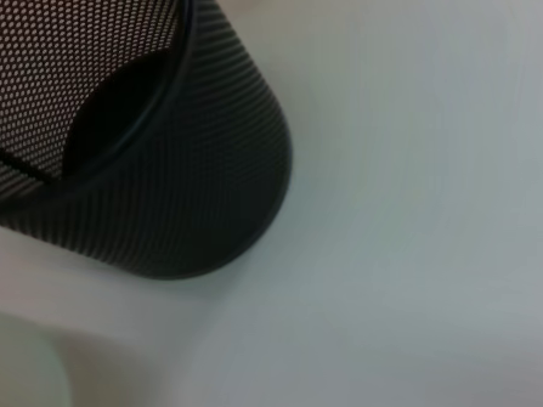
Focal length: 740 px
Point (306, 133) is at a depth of 0.24 m.
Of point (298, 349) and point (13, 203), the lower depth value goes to point (13, 203).
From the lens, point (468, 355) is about 0.21 m away.
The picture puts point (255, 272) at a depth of 0.23 m.
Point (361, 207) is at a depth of 0.23 m.
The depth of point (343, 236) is 0.23 m.
